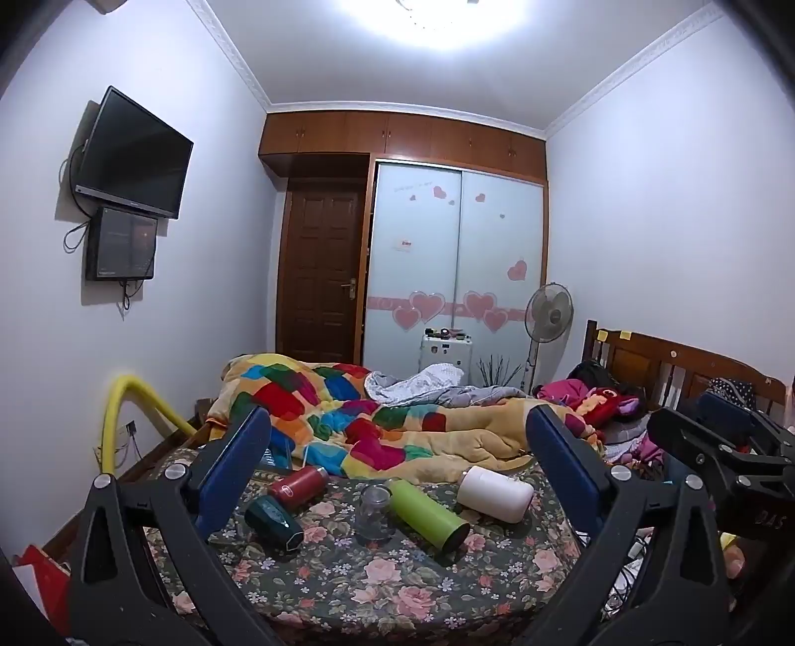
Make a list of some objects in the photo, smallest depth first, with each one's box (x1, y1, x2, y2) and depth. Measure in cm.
1. green cylindrical bottle: [387, 479, 471, 553]; 39.4 cm
2. clear glass jar: [354, 484, 394, 542]; 42.2 cm
3. white cylindrical bottle: [457, 466, 534, 523]; 45.8 cm
4. colorful patchwork blanket: [208, 354, 598, 484]; 106.5 cm
5. electric fan: [520, 283, 573, 392]; 192.3 cm
6. brown wooden door: [259, 113, 303, 155]; 218.7 cm
7. brown wooden door: [298, 111, 346, 153]; 220.9 cm
8. brown wooden door: [345, 111, 389, 153]; 222.7 cm
9. brown wooden door: [385, 113, 432, 158]; 224.4 cm
10. brown wooden door: [430, 118, 472, 163]; 226.4 cm
11. brown wooden door: [471, 124, 511, 169]; 228.1 cm
12. brown wooden door: [508, 134, 547, 179]; 230.5 cm
13. brown wooden door: [276, 186, 363, 362]; 295.2 cm

